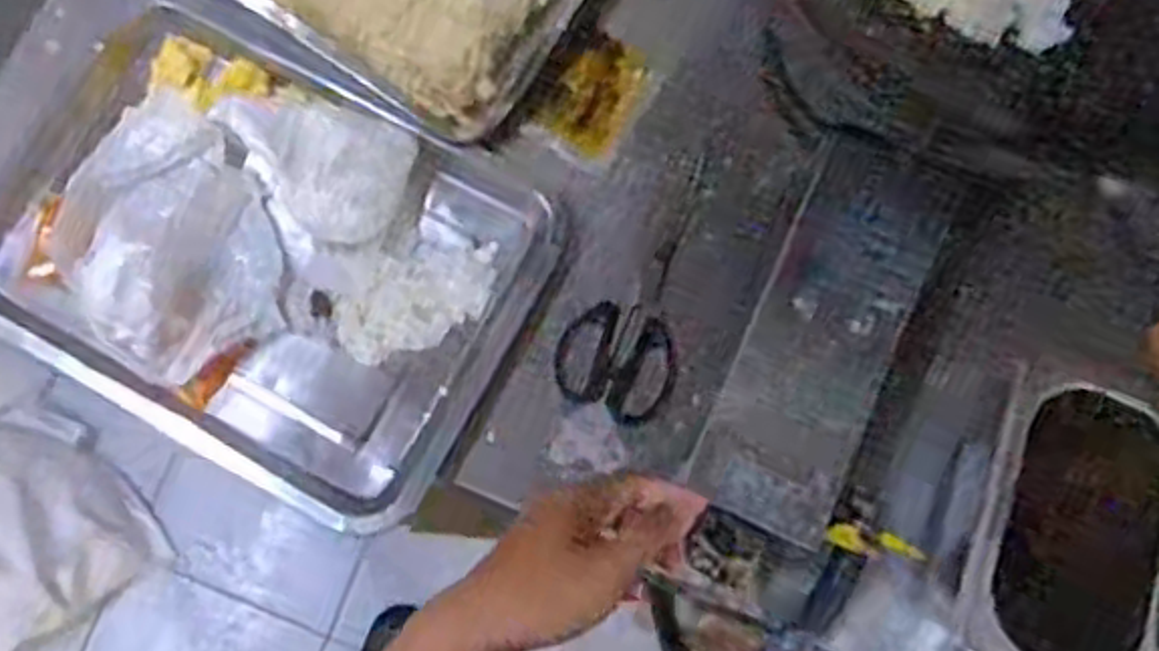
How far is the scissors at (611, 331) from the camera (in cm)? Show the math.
Opposite edges: (693, 160), (656, 418)
Physical size across the view ≈ 17.1 cm
Apparent size = √((693 − 656)² + (418 − 160)²) = 261 px
Focal length ≈ 1120 px
Distance from the camera = focal length × physical size ÷ apparent size = 1120 × 17.1 ÷ 261 = 73.4 cm
